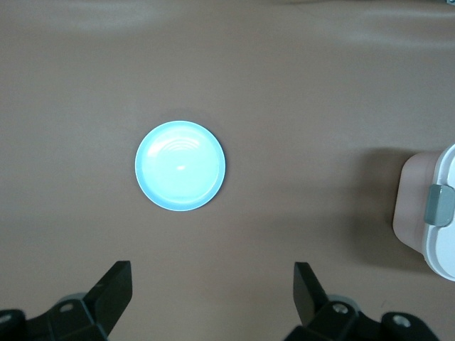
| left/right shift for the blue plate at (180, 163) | Left by 3.6 inches |
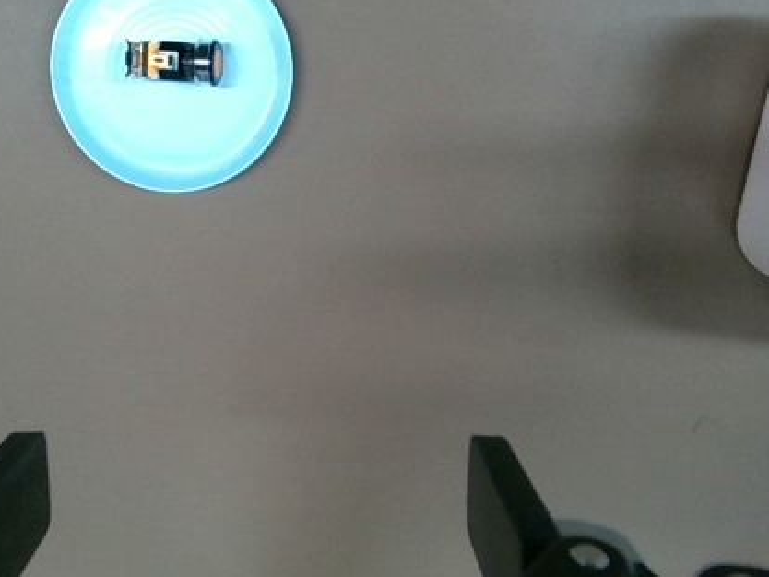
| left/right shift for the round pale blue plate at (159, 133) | Left by 4.1 inches |
